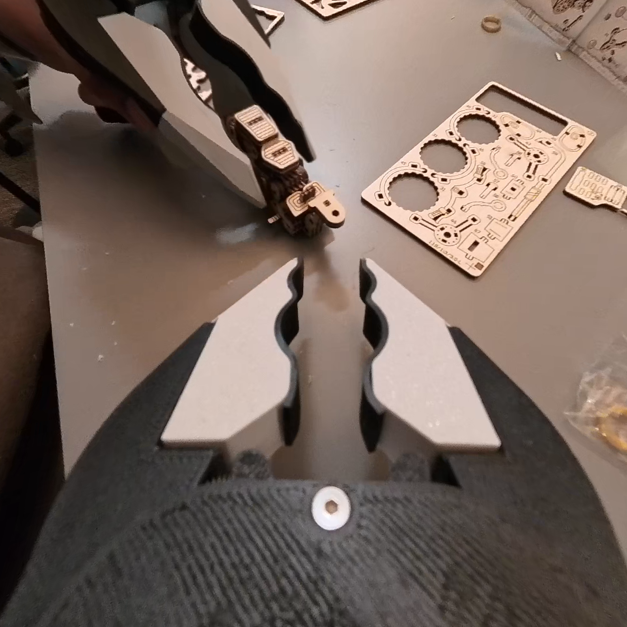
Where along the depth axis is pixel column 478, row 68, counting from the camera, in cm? 24.9
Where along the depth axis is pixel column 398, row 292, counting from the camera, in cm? 10.6
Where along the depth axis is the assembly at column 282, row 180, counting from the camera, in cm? 17.2
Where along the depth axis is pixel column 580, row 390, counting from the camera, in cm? 15.3
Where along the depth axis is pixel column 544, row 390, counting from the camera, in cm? 15.5
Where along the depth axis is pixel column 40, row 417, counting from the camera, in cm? 16.9
